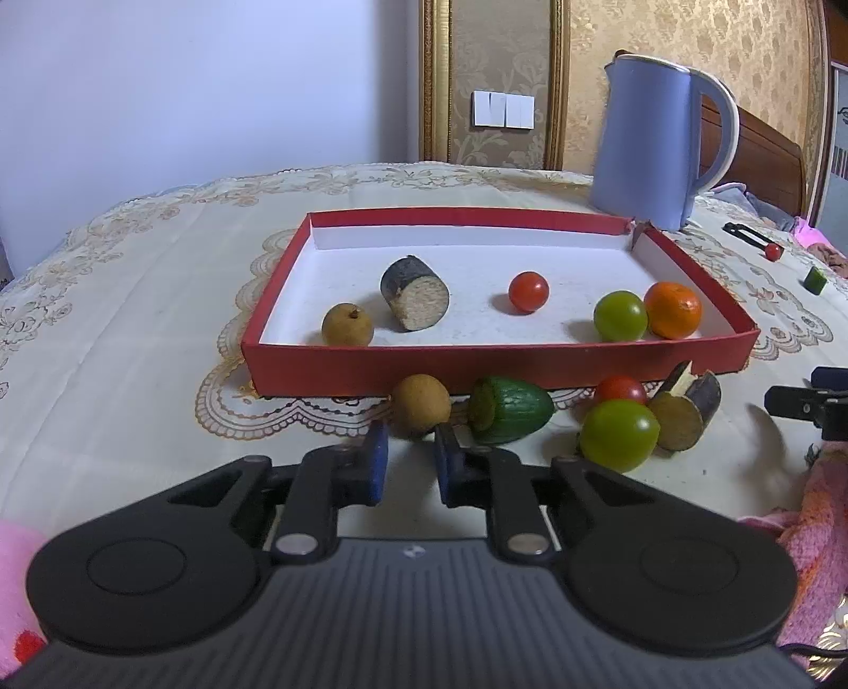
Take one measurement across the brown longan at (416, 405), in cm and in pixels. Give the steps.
Real span: about 2.6 cm
Edges: (391, 418), (447, 391)
Apparent span = sqrt((447 - 391)^2 + (418 - 391)^2) = 62 px
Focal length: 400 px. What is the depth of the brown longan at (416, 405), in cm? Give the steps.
Depth = focal length * real span / apparent span = 400 * 2.6 / 62 = 16.8 cm
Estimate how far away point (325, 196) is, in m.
0.47
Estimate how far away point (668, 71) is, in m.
0.32
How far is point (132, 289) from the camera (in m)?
0.28
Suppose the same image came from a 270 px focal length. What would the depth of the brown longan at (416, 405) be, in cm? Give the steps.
Depth = focal length * real span / apparent span = 270 * 2.6 / 62 = 11.3 cm
